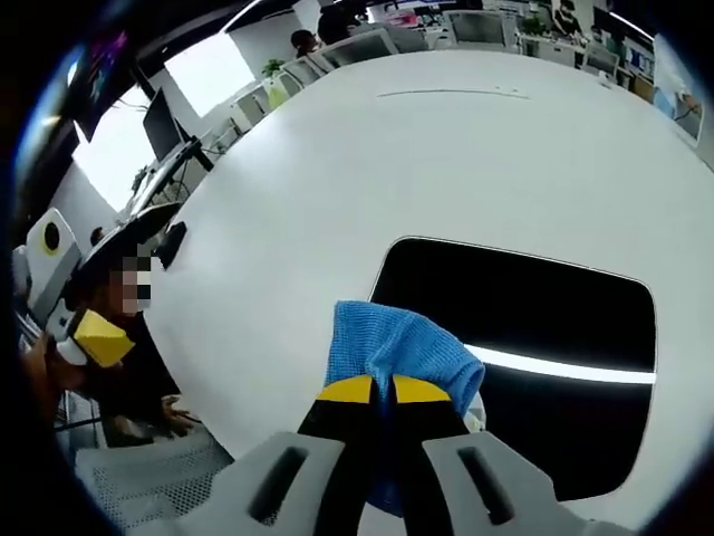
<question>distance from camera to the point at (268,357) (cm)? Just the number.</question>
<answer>16.9</answer>
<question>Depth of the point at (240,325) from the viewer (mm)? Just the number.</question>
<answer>195</answer>
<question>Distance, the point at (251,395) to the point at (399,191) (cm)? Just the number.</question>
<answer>22.4</answer>
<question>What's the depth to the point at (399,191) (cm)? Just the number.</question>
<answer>21.1</answer>
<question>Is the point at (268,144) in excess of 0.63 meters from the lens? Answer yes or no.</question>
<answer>no</answer>
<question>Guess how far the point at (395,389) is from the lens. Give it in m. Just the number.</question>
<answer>0.094</answer>
